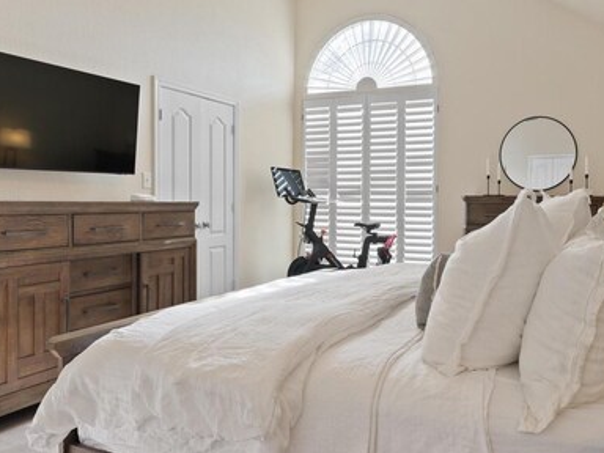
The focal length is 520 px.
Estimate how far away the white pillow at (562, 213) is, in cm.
202.1
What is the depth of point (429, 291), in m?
1.795
